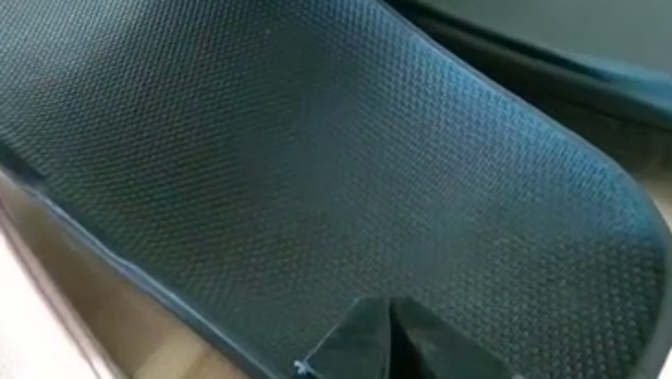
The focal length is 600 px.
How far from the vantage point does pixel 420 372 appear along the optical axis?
7.8 cm

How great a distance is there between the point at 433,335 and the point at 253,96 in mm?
69

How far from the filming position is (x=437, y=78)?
0.419ft

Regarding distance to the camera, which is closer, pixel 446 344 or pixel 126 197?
pixel 446 344

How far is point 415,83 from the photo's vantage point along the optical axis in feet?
0.42

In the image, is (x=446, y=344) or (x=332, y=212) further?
(x=332, y=212)

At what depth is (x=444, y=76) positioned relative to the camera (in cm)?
12.8

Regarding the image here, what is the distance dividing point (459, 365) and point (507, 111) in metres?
0.06

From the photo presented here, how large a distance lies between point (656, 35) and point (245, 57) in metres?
0.09

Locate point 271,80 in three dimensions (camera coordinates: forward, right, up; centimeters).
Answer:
(13.2, -1.4, 2.4)

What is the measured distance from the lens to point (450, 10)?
5.67 inches

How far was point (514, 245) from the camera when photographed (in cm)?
10.8

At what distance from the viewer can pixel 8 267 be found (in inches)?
5.58

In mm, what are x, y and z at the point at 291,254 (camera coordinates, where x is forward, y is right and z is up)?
(112, -8, -12)

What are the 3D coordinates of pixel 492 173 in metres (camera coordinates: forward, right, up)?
(0.116, 0.030, 0.003)

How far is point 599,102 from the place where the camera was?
0.13m

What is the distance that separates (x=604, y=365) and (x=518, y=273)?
2.1 cm

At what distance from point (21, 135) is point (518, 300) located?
0.357 ft

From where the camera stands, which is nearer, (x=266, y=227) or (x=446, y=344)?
(x=446, y=344)

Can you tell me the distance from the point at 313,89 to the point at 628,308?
0.07 metres

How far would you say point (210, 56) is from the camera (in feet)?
0.45
